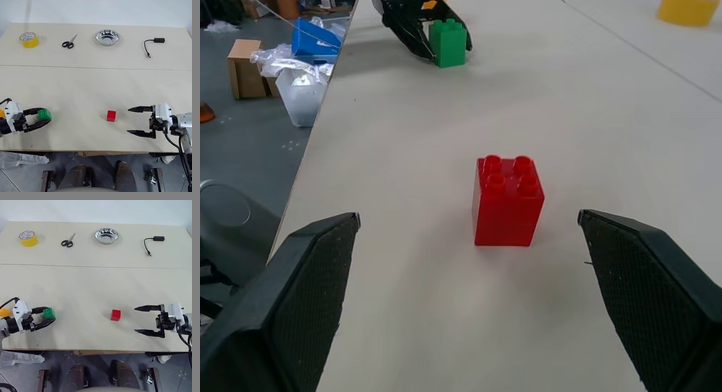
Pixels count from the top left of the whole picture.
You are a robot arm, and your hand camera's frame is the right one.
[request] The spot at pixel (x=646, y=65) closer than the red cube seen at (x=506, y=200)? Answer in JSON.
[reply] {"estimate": false}
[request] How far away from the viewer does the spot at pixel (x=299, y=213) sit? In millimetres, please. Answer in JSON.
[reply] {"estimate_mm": 189}
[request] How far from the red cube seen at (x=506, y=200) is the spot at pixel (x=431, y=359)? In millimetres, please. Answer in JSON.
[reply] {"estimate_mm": 76}
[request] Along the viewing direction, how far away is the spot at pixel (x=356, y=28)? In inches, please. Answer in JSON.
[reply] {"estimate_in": 17.4}
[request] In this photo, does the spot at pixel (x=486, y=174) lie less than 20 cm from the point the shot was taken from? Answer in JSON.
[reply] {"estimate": true}
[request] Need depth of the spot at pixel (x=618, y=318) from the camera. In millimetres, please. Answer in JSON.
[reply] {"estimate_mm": 80}
